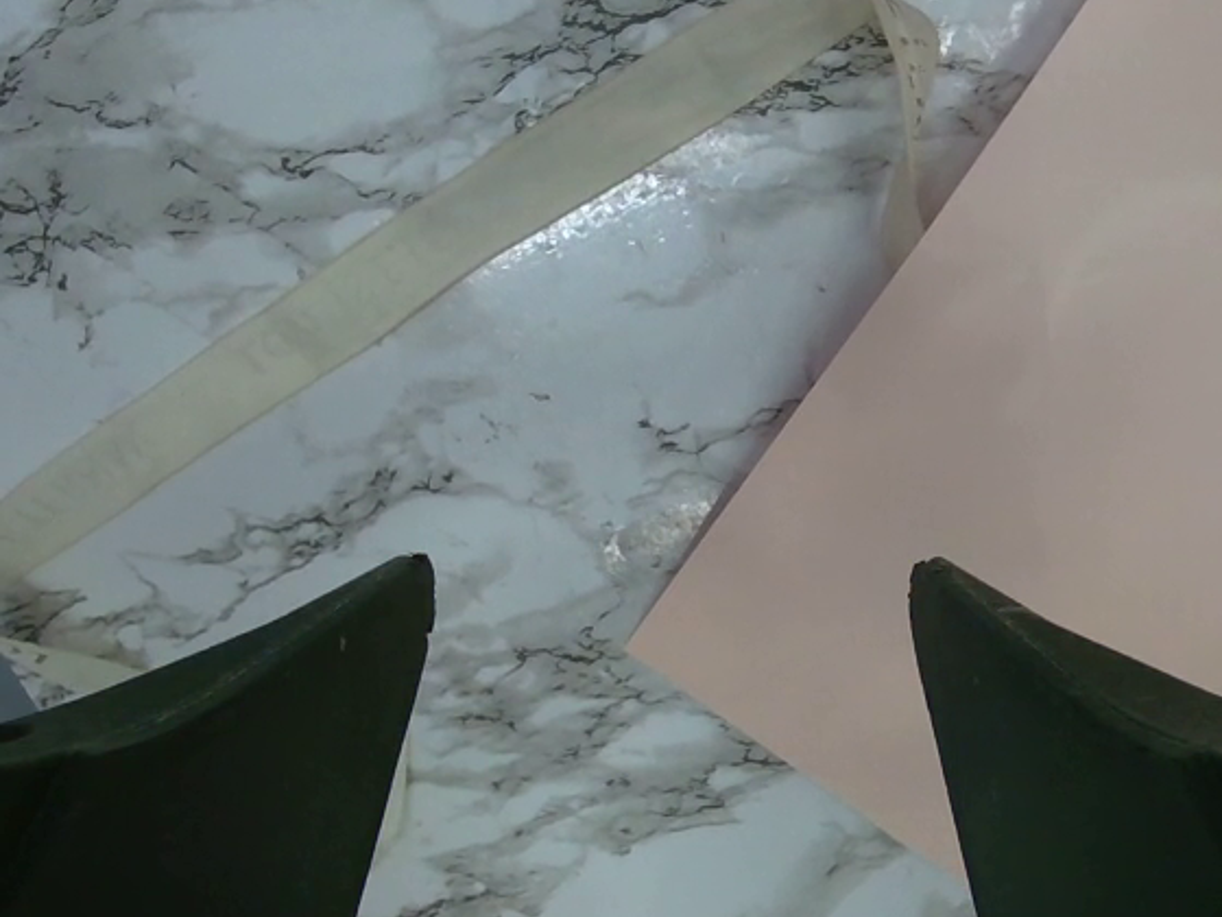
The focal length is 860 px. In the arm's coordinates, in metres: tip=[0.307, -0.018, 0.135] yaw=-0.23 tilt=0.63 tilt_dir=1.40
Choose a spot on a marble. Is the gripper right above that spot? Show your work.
Marble: pixel (225, 103)
Where the gripper would land: (702, 434)
Gap right in the picture ≈ -0.136 m
Gap up in the picture ≈ 0.098 m
Picture right, in the arm's axes = (cos(yaw), sin(yaw)) = (cos(-0.23), sin(-0.23)) = (0.974, -0.228)
Picture up, in the arm's axes = (-sin(yaw), cos(yaw)) = (0.228, 0.974)
Move = gap right * picture right + gap up * picture up = -0.136 * (0.974, -0.228) + 0.098 * (0.228, 0.974) = (-0.110, 0.126) m
Goal = tip + move = (0.307, -0.018) + (-0.110, 0.126) = (0.197, 0.108) m
Distance to move = sqrt((-0.110)^2 + 0.126^2) = 0.167 m
Lined up (within 0.02 m)? 0.167 >= 0.02, so no
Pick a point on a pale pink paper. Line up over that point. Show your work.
Pale pink paper: pixel (1113, 398)
Where the gripper would land: (702, 434)
Gap right in the picture ≈ 0.124 m
Gap up in the picture ≈ 0.011 m
Picture right, in the arm's axes = (cos(yaw), sin(yaw)) = (cos(-0.23), sin(-0.23)) = (0.974, -0.228)
Picture up, in the arm's axes = (-sin(yaw), cos(yaw)) = (0.228, 0.974)
Move = gap right * picture right + gap up * picture up = 0.124 * (0.974, -0.228) + 0.011 * (0.228, 0.974) = (0.123, -0.018) m
Goal = tip + move = (0.307, -0.018) + (0.123, -0.018) = (0.430, -0.036) m
Distance to move = sqrt(0.123^2 + (-0.018)^2) = 0.124 m
Lined up to begin with (within 0.02 m)? 0.124 >= 0.02, so no
